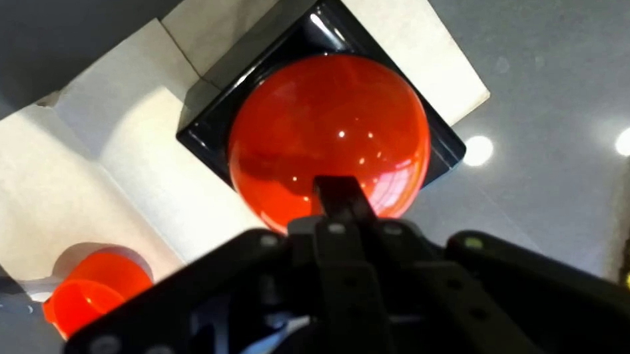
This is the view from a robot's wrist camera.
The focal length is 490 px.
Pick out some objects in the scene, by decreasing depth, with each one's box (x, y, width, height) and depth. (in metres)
1. orange measuring cup: [43, 250, 110, 90], 0.304 m
2. red bowl: [227, 55, 203, 178], 0.183 m

